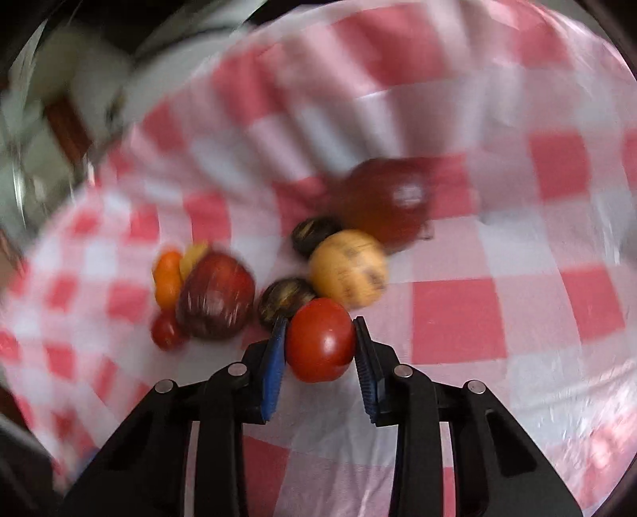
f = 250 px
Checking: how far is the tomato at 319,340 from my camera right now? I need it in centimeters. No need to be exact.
Roughly 10 centimeters.
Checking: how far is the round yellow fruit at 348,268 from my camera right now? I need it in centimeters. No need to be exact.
Roughly 13 centimeters.
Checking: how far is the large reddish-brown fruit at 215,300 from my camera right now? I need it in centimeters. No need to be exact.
Roughly 14 centimeters.
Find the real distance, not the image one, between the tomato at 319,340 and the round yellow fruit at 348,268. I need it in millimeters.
Roughly 44 millimeters.
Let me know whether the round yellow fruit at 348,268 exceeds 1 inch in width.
Yes.
